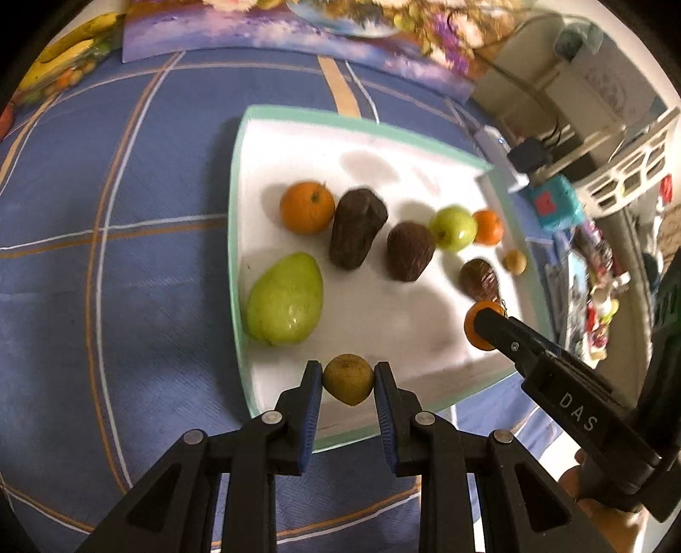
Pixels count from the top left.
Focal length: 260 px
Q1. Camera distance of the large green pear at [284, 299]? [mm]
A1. 120 millimeters

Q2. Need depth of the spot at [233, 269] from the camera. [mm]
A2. 123 millimeters

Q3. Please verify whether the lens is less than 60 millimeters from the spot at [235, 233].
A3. no

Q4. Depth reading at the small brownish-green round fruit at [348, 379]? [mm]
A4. 103 millimeters

